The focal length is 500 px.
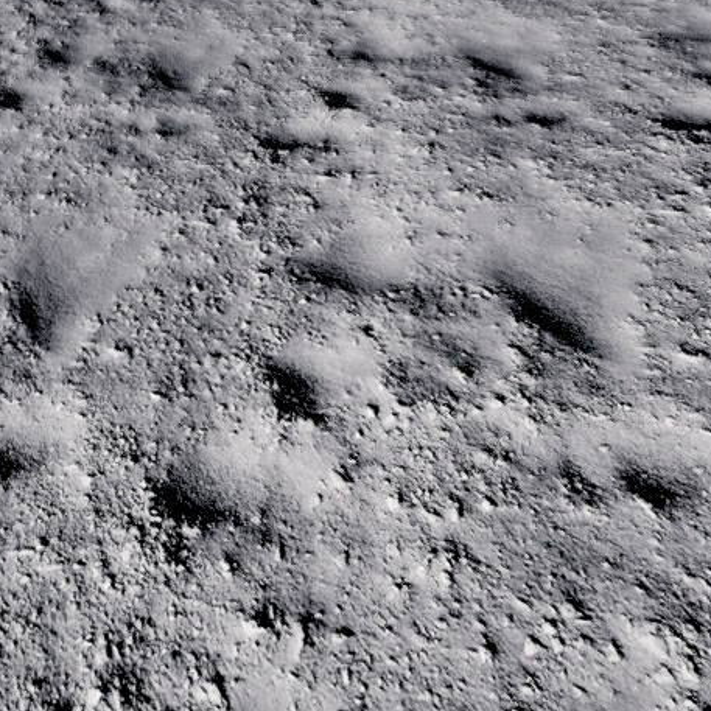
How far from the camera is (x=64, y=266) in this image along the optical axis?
4478 millimetres

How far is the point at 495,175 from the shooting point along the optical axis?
194 inches

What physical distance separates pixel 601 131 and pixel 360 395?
395 cm

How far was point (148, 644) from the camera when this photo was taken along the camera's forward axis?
8.47 ft

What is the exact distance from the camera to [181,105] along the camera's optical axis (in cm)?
624

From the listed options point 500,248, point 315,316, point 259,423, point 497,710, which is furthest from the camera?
point 500,248

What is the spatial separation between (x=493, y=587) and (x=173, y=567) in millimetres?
1840

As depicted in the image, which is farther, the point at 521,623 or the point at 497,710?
the point at 521,623

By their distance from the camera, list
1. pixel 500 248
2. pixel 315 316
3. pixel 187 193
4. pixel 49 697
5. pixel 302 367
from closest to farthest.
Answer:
pixel 49 697
pixel 302 367
pixel 315 316
pixel 500 248
pixel 187 193

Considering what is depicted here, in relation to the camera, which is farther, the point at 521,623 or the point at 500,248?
the point at 500,248

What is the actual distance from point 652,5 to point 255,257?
6814 millimetres

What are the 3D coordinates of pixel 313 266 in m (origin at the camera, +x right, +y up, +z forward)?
(-0.37, 0.75, 4.36)

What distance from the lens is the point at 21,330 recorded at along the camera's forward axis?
4029mm

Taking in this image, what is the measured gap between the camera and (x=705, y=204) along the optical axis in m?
4.44

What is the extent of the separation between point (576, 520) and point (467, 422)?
33.4 inches

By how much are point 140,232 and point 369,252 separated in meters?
2.22

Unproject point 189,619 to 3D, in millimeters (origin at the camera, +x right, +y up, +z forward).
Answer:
(-931, -1480, 2640)

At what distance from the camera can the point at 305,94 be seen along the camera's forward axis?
6316 mm

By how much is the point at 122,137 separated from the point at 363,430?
15.6 ft

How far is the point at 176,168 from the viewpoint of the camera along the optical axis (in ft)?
17.7

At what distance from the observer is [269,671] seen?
2.44 metres

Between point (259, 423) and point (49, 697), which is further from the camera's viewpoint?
point (259, 423)

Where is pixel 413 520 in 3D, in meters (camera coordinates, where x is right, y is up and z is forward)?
(0.34, -0.98, 2.89)
